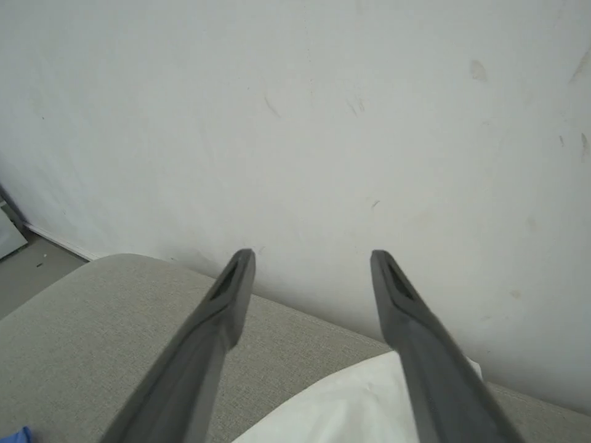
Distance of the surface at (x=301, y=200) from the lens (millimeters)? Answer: Roughly 388 millimeters.
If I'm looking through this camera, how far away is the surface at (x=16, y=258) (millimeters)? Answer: It's about 1439 millimeters away.
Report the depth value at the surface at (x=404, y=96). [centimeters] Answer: That's 25.1 centimeters.
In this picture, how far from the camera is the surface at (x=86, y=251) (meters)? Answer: That's 1.139 meters.
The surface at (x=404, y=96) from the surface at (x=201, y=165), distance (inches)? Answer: Somewhere around 12.5 inches.
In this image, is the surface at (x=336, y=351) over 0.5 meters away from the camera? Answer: No.
